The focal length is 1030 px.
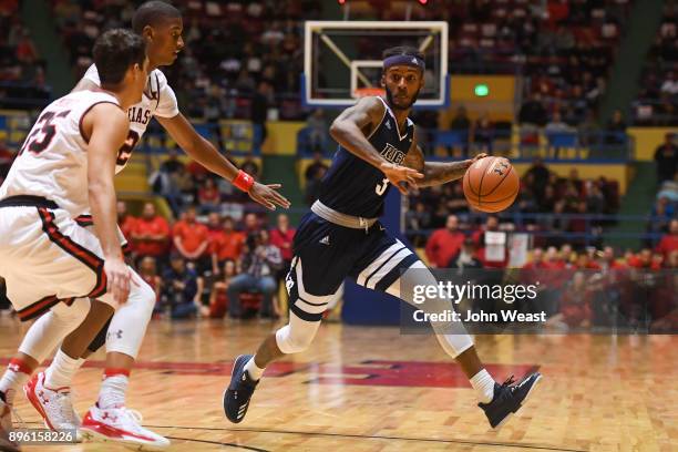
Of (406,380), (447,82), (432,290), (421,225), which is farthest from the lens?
(421,225)

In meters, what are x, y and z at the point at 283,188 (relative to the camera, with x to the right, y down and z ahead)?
(-1.19, -0.79, 21.98)

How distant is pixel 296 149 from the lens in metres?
22.5

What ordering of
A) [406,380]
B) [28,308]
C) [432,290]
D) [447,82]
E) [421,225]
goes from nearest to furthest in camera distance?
[28,308] < [432,290] < [406,380] < [447,82] < [421,225]

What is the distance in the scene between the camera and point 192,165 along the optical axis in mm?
20797

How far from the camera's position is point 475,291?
15.5 metres

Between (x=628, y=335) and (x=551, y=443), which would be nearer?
(x=551, y=443)

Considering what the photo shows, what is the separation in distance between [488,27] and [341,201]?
62.4 feet

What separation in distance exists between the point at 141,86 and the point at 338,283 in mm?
2026

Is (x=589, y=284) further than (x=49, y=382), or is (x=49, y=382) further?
(x=589, y=284)

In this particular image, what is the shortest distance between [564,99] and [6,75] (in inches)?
501

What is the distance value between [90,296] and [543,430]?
303 cm

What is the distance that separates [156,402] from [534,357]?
17.9ft

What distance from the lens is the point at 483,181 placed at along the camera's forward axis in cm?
680

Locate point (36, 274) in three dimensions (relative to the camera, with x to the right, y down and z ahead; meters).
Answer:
(-1.43, 0.23, 4.86)

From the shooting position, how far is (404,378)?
30.6 feet

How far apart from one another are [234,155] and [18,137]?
480cm

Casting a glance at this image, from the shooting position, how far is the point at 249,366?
6773mm

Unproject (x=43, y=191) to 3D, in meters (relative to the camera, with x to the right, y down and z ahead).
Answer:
(-1.40, -0.17, 4.90)

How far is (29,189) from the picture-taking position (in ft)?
16.1

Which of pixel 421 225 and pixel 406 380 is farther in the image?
pixel 421 225

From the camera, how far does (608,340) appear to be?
1412 cm

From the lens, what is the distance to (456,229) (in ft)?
54.3
